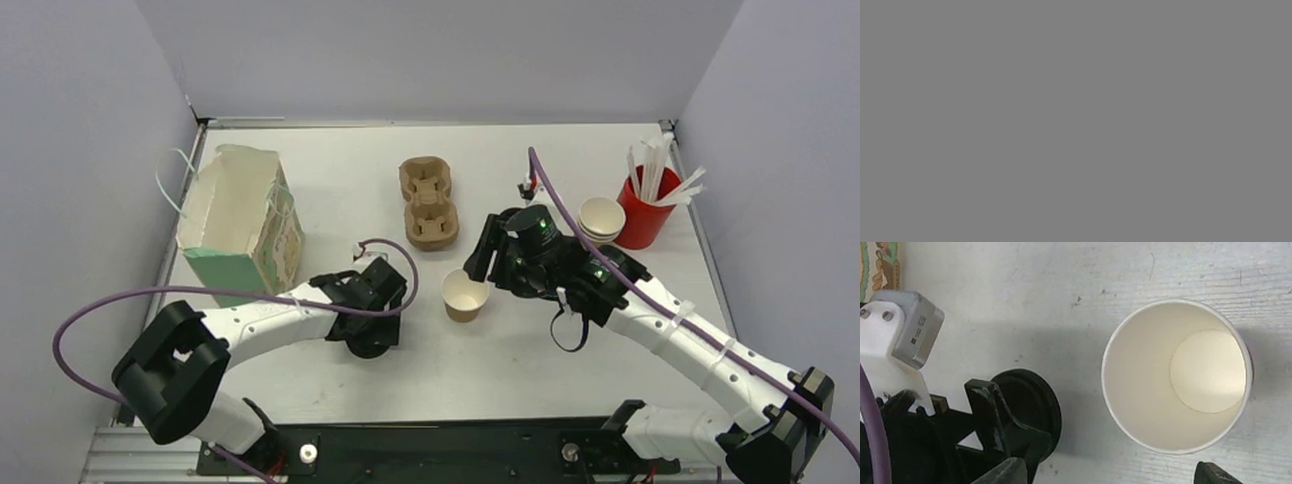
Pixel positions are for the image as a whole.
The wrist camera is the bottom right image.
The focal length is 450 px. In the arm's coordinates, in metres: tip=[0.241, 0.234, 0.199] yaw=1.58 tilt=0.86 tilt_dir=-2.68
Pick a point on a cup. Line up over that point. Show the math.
Cup: pixel (1176, 377)
Spot straight below the gripper: (1219, 420)
Offset right in the image ≈ -0.048 m
Offset up in the image ≈ 0.025 m
Image right, in the arm's axes = (cos(yaw), sin(yaw)) = (cos(1.58), sin(1.58)) = (-0.009, 1.000)
Image up, in the arm's axes = (-sin(yaw), cos(yaw)) = (-1.000, -0.009)
Move = offset right × image right + offset up × image up = -0.048 × (-0.009, 1.000) + 0.025 × (-1.000, -0.009) = (-0.025, -0.048) m
Target = tip + move = (0.241, 0.234) + (-0.025, -0.048) = (0.216, 0.186) m
Length of the move = √((-0.025)² + (-0.048)²) = 0.054 m
Lined up before the move (within 0.02 m)? 0.054 ≥ 0.02, so no
